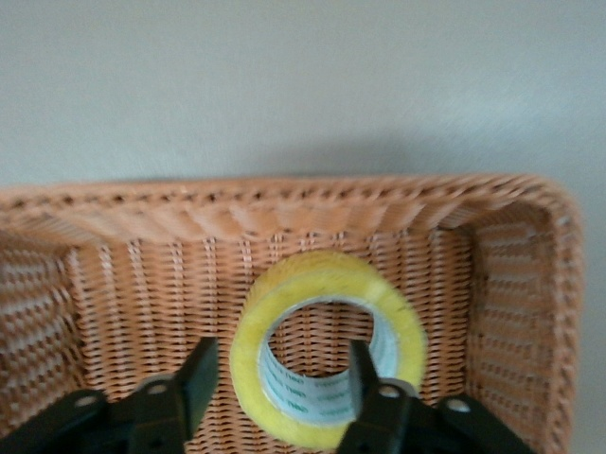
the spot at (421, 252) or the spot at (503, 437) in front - The spot at (503, 437)
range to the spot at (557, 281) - 21.1 cm
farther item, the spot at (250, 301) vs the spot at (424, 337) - The spot at (424, 337)
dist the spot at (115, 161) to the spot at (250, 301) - 12.8 cm
